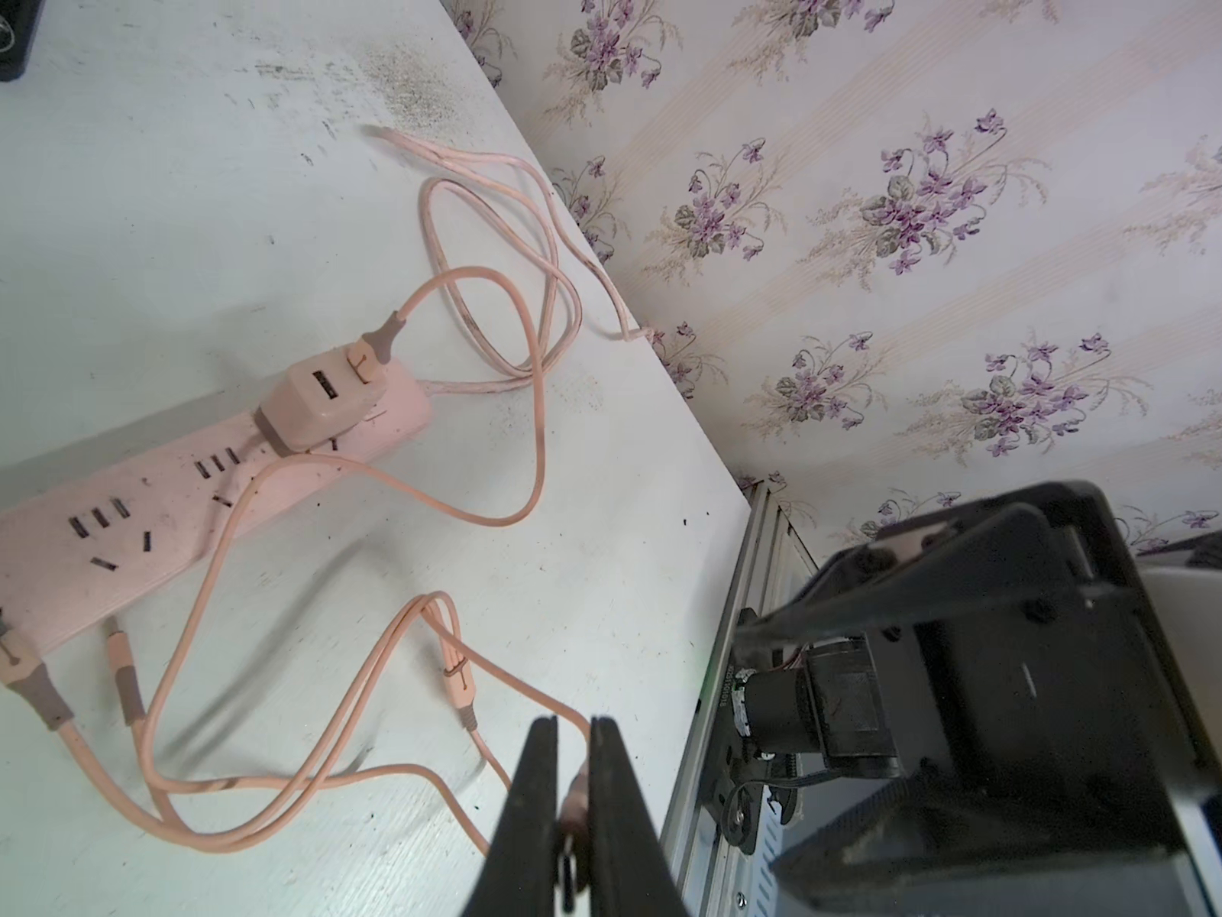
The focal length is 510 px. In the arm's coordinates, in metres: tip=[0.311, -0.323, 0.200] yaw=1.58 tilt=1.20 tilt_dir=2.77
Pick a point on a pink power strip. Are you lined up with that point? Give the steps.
Pink power strip: pixel (58, 562)
Spot straight below the gripper: (262, 782)
Error right in the picture ≈ -0.088 m
Error up in the picture ≈ 0.057 m
Picture right, in the arm's axes = (cos(yaw), sin(yaw)) = (cos(1.58), sin(1.58)) = (-0.009, 1.000)
Picture up, in the arm's axes = (-sin(yaw), cos(yaw)) = (-1.000, -0.009)
Move = error right · picture right + error up · picture up = -0.088 · (-0.009, 1.000) + 0.057 · (-1.000, -0.009) = (-0.056, -0.089) m
New position = tip + move = (0.311, -0.323) + (-0.056, -0.089) = (0.255, -0.412) m
Length of the move = √((-0.056)² + (-0.089)²) = 0.105 m
Lined up (within 0.02 m)? 0.105 ≥ 0.02, so no
